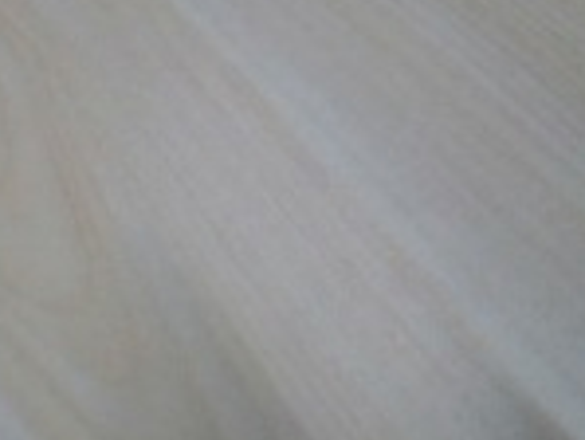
Query: Is the separation between the surface at [335, 17] and the camera under 30cm? Write 1 for yes and 0 for no.
Result: 1
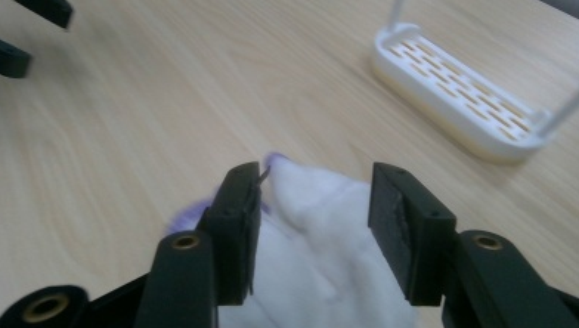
Query: Is the separation between the surface at [455, 185] and the camera under 12cm? Write 1 for yes and 0 for no.
Result: 0
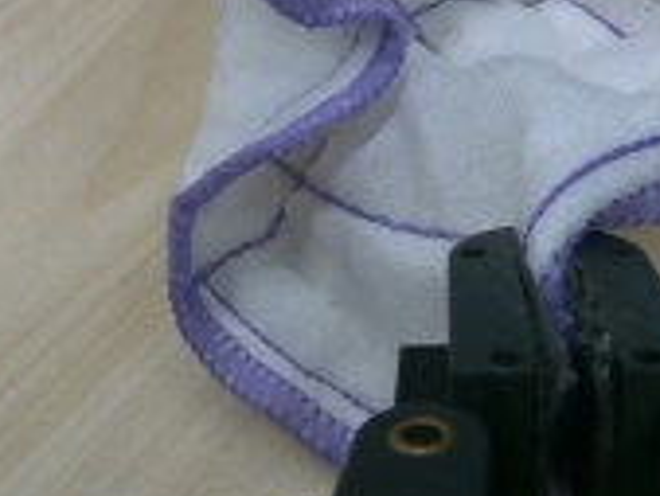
Query: Is the separation between the surface at [525, 330] and the camera under 20cm? Write 1 for yes and 0 for no.
Result: 1
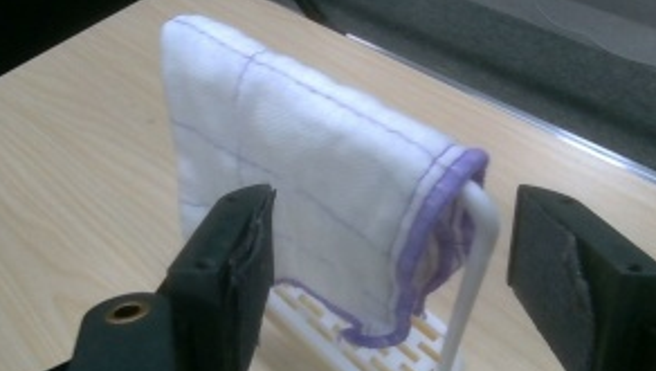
Query: Is the separation between the surface at [609, 37] and the camera under 100cm? Write 1 for yes and 0 for no.
Result: 0
